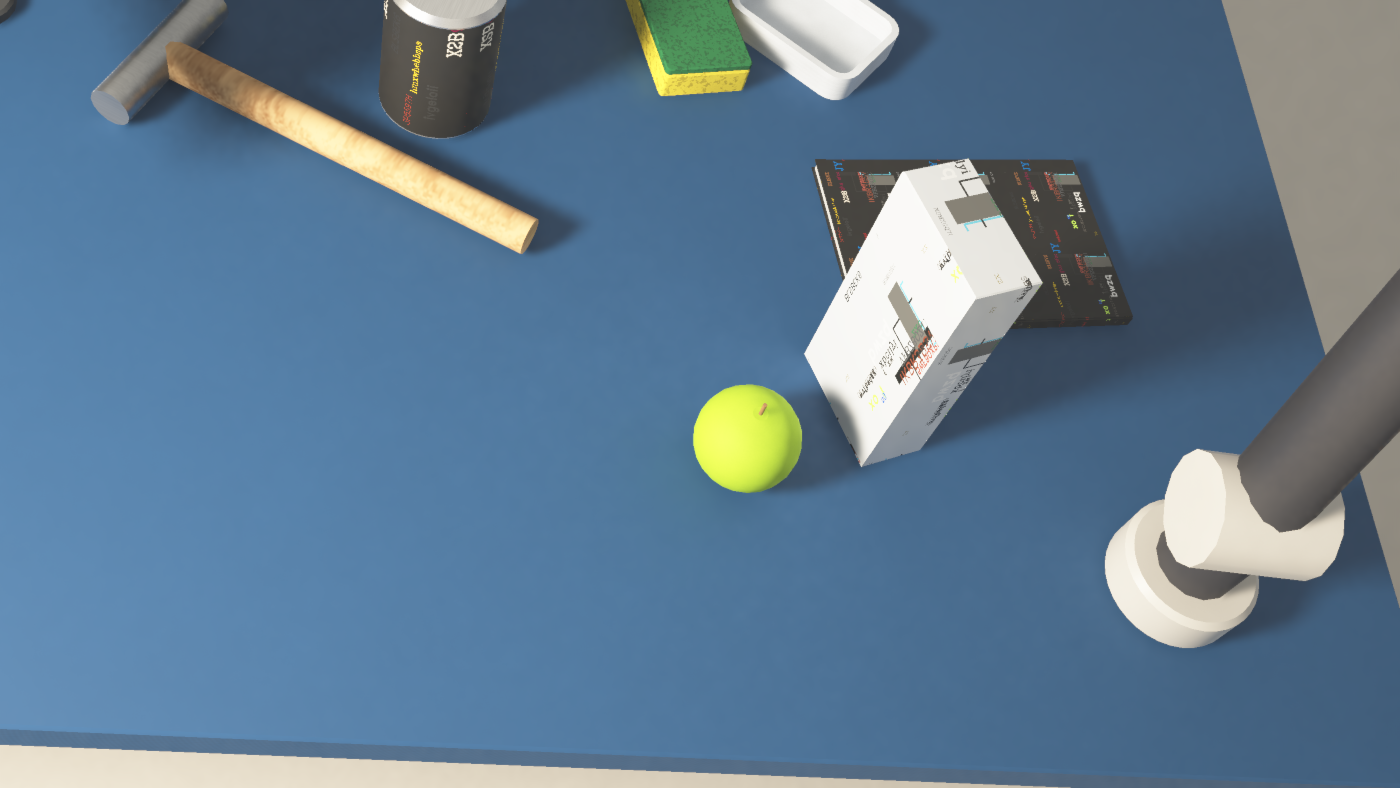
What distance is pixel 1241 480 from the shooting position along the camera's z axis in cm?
81.6

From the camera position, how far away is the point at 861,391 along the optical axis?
89.9 cm

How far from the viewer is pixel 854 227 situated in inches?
39.76

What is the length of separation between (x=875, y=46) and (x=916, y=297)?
1.195 feet

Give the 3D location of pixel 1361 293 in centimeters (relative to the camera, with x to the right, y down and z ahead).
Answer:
(100.7, -15.3, 224.7)

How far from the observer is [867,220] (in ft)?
3.33

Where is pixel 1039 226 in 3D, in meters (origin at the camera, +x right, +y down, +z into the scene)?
(0.242, -0.119, 1.050)

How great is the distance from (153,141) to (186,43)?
0.07 m

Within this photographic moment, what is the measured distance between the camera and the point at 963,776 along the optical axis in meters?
0.85

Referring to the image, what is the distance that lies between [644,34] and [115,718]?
1.905 feet

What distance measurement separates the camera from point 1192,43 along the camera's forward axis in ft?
3.96

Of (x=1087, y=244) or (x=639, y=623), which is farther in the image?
(x=1087, y=244)

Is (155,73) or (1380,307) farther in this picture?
(155,73)

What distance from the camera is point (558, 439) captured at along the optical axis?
88.3 centimetres

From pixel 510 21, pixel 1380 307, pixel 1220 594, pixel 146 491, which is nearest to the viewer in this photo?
pixel 1380 307

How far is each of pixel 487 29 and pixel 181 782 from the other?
3.090ft

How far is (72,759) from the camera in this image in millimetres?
1484

